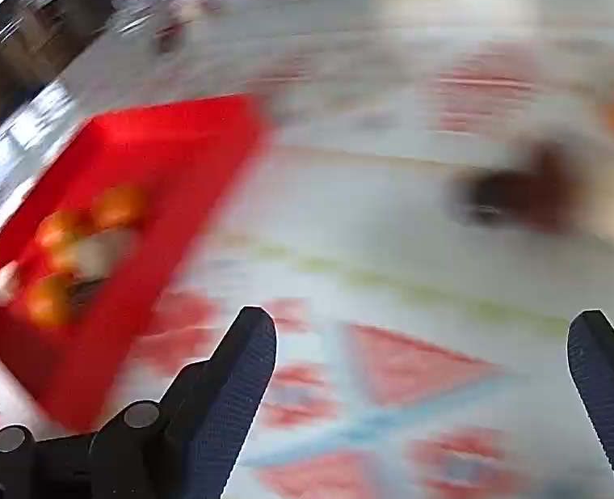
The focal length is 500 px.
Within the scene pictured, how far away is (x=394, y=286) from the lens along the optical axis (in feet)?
0.688

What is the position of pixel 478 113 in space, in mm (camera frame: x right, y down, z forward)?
(93, -74, 252)

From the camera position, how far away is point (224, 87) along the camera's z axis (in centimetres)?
41.7

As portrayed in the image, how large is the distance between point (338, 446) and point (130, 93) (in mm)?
488

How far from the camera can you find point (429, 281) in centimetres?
20.3

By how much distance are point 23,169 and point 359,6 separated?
1.531ft

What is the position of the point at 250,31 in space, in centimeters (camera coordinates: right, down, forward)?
(-6.8, -22.4, 48.7)

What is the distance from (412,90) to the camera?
29.2 cm

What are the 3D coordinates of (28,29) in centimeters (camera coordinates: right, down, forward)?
(-256.7, -175.5, 356.9)

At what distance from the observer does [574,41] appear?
25.4 centimetres

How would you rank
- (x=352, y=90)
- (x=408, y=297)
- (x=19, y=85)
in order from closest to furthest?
1. (x=408, y=297)
2. (x=352, y=90)
3. (x=19, y=85)

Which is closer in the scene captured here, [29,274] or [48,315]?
[48,315]

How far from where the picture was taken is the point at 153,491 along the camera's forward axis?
67 mm

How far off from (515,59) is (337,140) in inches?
4.78

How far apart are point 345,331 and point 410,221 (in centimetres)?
6.1

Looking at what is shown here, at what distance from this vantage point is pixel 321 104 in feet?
1.077

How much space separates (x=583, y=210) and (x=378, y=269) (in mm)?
94

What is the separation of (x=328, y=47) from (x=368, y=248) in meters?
0.224

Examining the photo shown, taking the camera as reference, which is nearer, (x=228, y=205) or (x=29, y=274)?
(x=228, y=205)

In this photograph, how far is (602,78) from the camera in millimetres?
225

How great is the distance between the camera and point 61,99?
2.276ft

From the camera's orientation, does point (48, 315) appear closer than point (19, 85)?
Yes

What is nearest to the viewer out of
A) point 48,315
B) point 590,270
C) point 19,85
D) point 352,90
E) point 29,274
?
point 590,270
